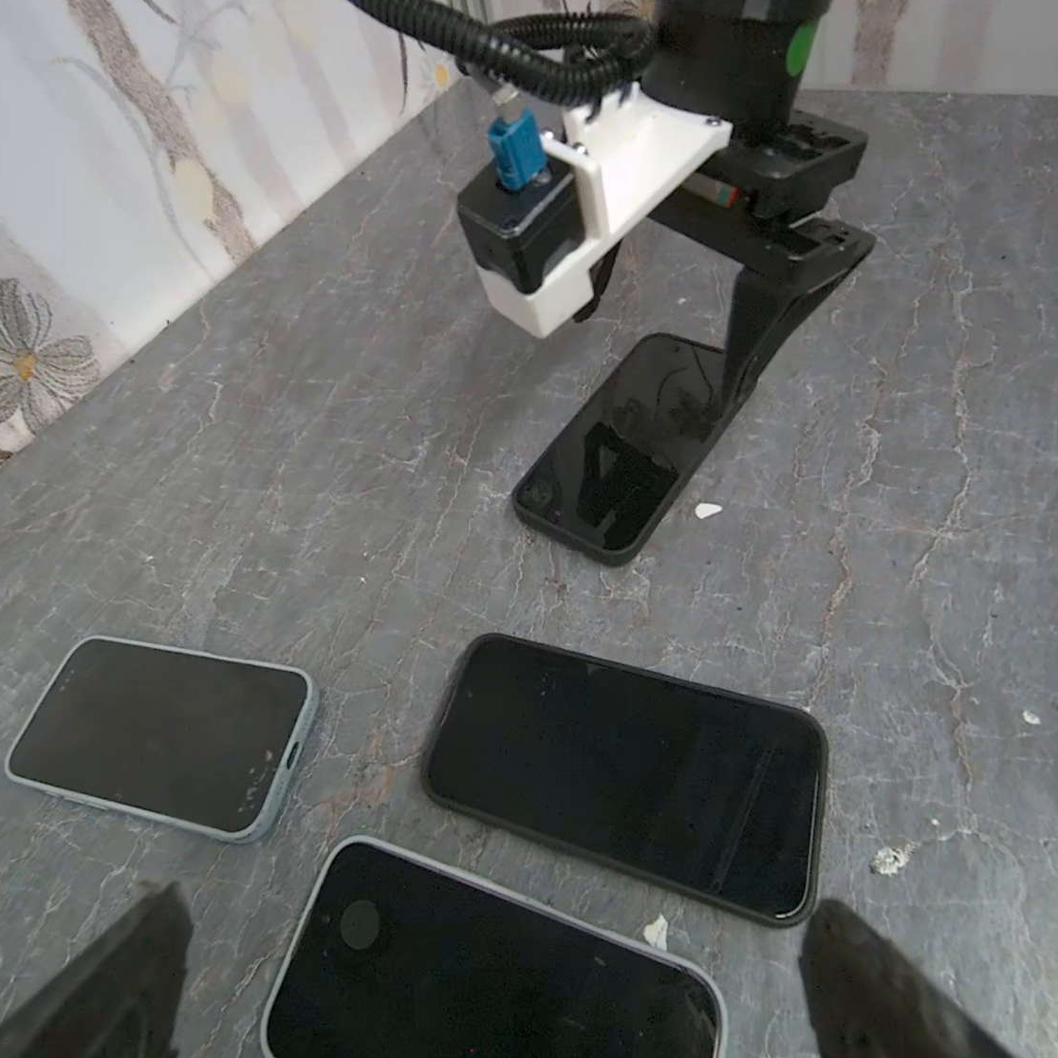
Input: The black phone at 627,775: which way does the blue-cased phone at 162,734 have to move to get there, right or left?
[a] right
[b] left
Output: a
Input: When the white-rimmed phone at 488,1003 is moved to the blue-cased phone at 162,734, is the motion up or down in the image?
[a] down
[b] up
Output: b
Input: To be placed on the white-rimmed phone at 488,1003, does the black phone at 627,775 have to go down or up in the frame?
[a] up
[b] down
Output: b
Input: Please say whether the blue-cased phone at 162,734 appears left or right of the white-rimmed phone at 488,1003 in the photo.
[a] left
[b] right
Output: a
Input: Based on the image, is the black phone at 627,775 less than 4 cm across?
[a] Yes
[b] No
Output: b
